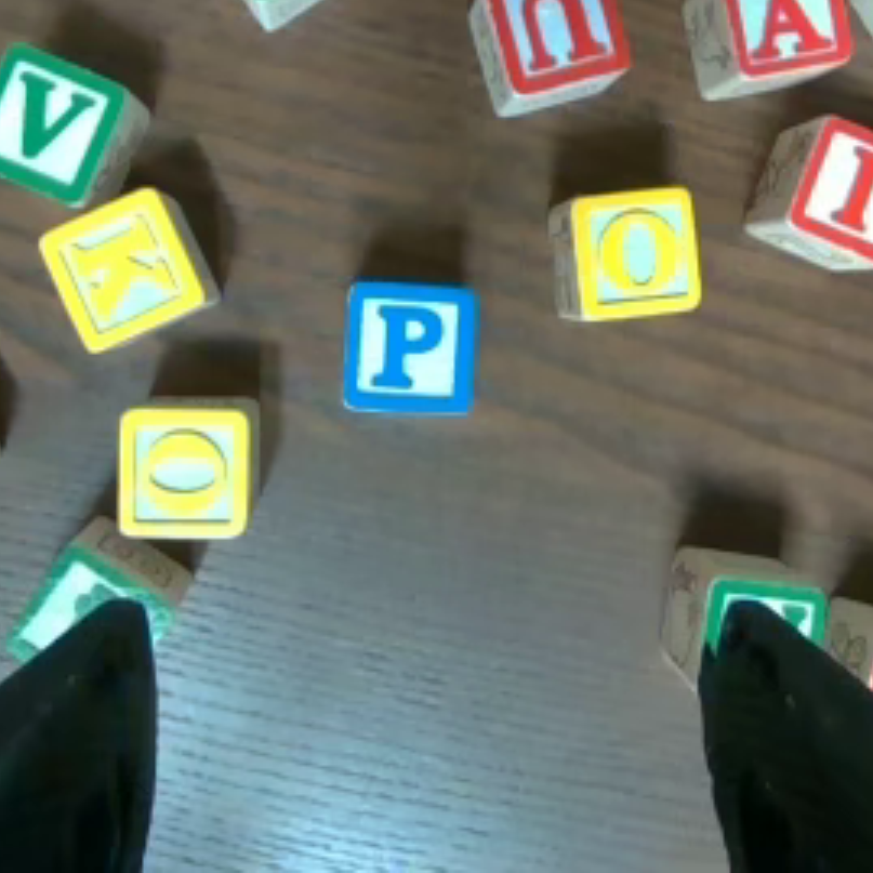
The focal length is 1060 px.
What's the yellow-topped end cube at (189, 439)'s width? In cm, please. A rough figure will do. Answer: 3 cm
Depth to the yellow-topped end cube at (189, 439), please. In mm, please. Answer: 245 mm
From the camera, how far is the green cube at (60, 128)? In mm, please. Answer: 243 mm
